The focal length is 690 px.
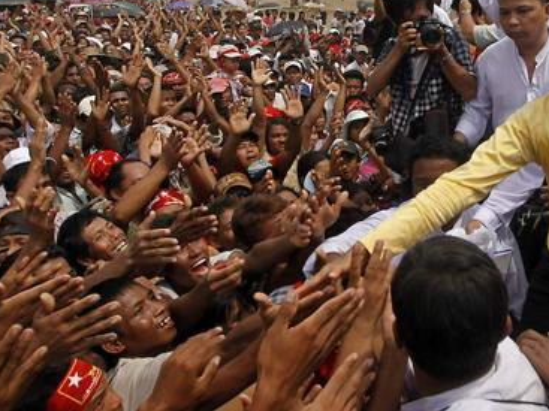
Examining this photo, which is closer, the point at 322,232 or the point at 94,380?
the point at 94,380

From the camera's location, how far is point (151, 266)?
8.89ft

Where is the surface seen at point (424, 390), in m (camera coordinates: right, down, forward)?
(0.36, 0.45, 1.70)

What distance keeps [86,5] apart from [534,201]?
24.6m

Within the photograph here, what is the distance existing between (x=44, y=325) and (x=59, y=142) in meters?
3.50

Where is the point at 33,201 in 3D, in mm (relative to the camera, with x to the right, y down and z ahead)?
(-1029, -19, 2931)

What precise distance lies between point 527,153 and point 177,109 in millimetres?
4182

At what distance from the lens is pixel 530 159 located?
2.32 metres

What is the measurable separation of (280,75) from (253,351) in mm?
8974

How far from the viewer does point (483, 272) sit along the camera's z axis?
1.59 m

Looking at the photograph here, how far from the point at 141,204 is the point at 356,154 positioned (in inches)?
71.7

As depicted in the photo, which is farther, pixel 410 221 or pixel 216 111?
pixel 216 111

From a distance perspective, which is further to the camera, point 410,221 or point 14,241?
point 14,241

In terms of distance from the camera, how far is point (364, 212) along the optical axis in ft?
13.0

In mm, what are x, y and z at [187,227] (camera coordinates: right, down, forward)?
(-373, 96, 2967)

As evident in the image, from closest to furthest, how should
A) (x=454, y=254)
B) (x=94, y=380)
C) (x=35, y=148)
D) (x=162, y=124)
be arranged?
(x=454, y=254), (x=94, y=380), (x=35, y=148), (x=162, y=124)

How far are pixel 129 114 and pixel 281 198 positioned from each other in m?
3.51

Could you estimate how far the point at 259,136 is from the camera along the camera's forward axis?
5.16 metres

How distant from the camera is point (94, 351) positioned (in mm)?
2490

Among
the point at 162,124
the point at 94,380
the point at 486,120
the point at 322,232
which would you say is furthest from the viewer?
the point at 162,124

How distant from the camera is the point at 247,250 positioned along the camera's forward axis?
3.41 m

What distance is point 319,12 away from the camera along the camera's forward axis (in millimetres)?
31365

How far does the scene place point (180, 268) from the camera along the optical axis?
3.25m
